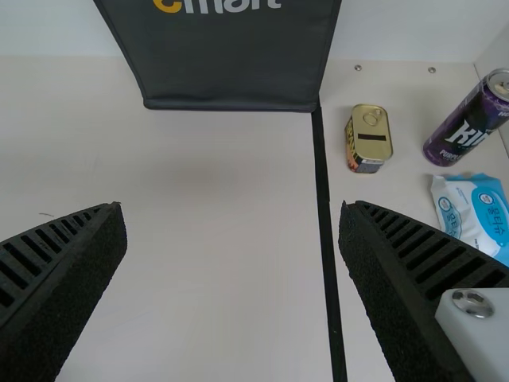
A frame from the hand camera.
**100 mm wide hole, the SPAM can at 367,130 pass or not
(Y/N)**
Y

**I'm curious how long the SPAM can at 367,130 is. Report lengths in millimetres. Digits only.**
108

